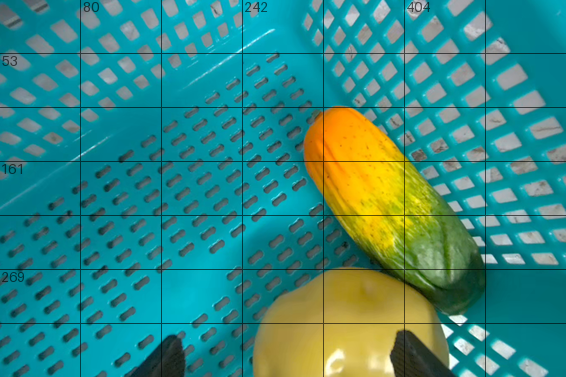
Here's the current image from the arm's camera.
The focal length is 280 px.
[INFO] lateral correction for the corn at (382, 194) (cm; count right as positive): 4.7
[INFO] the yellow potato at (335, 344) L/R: right
